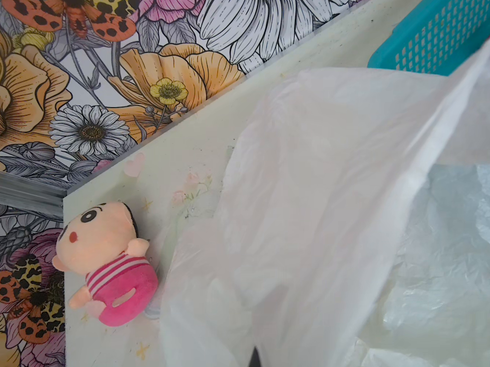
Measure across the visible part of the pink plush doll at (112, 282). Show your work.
Actual size ~ 16.6 cm
Opposite edges: (84, 212), (128, 321)
Size in the image = sqrt((128 - 84)**2 + (321 - 212)**2) = 118 px
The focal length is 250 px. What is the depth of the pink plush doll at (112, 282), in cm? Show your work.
Depth = focal length * actual size / size in the image = 250 * 16.6 / 118 = 35.2 cm
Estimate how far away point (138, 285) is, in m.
0.350
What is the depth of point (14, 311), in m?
0.417
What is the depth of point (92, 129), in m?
0.470
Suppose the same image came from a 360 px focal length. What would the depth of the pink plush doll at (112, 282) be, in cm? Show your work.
Depth = focal length * actual size / size in the image = 360 * 16.6 / 118 = 50.6 cm
